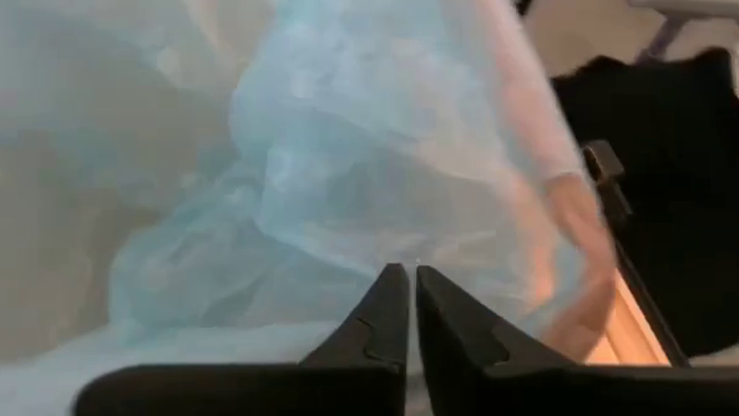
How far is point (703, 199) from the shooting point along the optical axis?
1.889ft

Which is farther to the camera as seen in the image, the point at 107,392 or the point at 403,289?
the point at 403,289

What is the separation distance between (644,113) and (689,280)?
27.1cm

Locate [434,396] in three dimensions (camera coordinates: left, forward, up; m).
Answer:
(-0.014, 0.085, -0.040)

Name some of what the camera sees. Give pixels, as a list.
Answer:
- pale blue bag [350,163]

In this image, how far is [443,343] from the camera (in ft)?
0.252

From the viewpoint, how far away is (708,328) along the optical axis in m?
0.542

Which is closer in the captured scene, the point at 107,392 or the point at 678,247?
the point at 107,392

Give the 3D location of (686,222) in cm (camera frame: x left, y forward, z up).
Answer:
(-46.3, 57.2, -2.1)

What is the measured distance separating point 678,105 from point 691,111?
2.0cm

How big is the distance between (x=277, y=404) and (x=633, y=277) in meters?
0.502

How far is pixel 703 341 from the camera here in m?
0.544

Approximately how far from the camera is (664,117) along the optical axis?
62.8 cm

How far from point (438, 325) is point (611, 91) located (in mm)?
755

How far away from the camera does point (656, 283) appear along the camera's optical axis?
551mm

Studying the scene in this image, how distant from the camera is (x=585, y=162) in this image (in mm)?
447

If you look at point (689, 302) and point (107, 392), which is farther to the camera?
point (689, 302)

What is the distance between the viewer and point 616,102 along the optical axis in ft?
2.176
